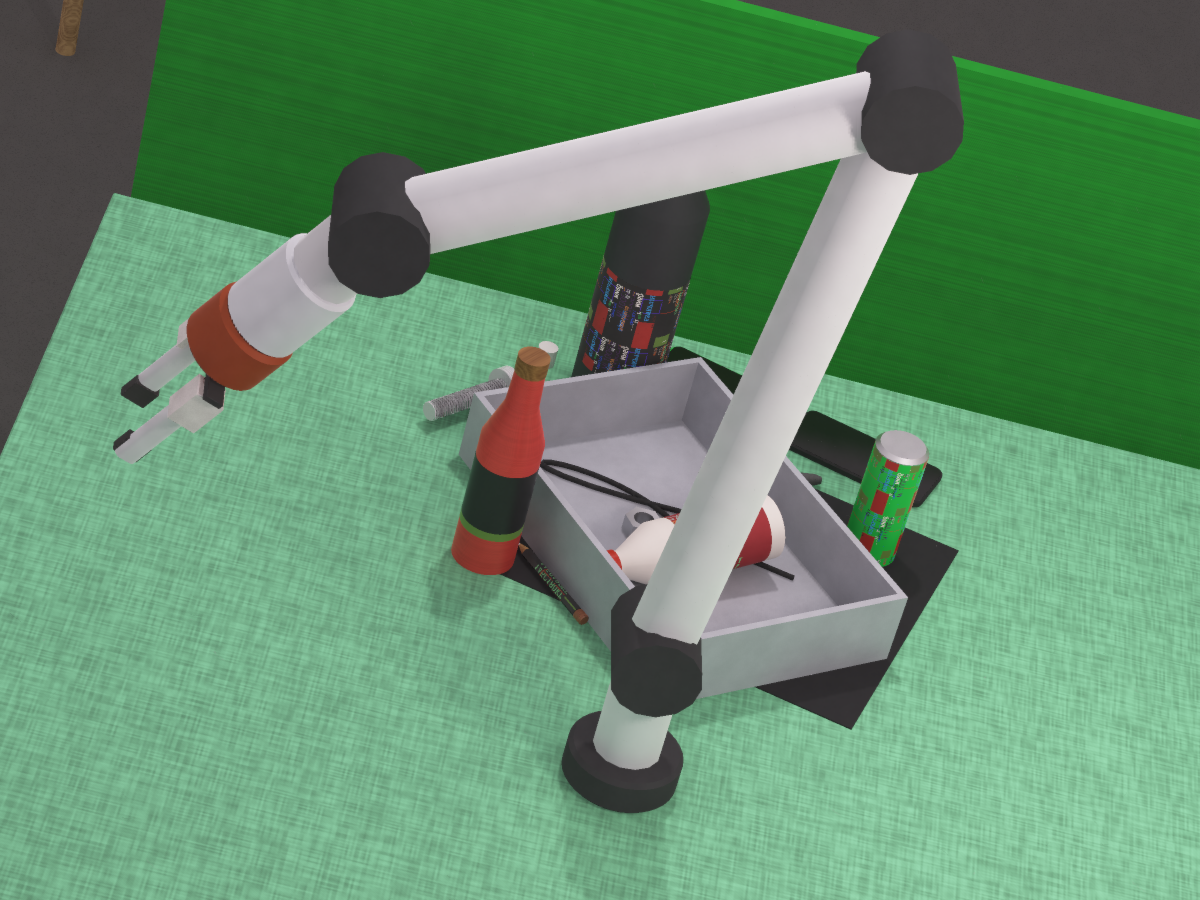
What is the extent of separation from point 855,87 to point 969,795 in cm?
79.6

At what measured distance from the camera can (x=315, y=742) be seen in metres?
3.290

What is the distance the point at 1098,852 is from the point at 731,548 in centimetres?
50.1

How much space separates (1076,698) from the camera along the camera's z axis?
3.580 m

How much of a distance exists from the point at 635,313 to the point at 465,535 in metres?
0.327

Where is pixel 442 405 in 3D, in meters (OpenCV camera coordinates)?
(-0.153, -0.043, 3.683)

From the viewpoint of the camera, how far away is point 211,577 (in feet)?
11.281

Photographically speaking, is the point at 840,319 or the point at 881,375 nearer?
the point at 840,319

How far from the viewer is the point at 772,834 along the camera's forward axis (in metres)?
3.328

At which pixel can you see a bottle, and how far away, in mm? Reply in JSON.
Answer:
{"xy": [642, 284], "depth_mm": 3685}

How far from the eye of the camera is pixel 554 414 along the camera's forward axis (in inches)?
145.33

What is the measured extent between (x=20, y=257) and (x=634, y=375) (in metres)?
1.485

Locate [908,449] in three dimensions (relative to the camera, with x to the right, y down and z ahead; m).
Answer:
(0.292, 0.000, 3.606)

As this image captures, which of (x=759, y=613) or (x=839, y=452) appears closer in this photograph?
(x=759, y=613)

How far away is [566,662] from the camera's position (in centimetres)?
345.4

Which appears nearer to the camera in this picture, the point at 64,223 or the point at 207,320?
the point at 207,320

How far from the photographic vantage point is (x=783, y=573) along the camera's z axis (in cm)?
361.9

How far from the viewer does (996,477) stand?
3.843m
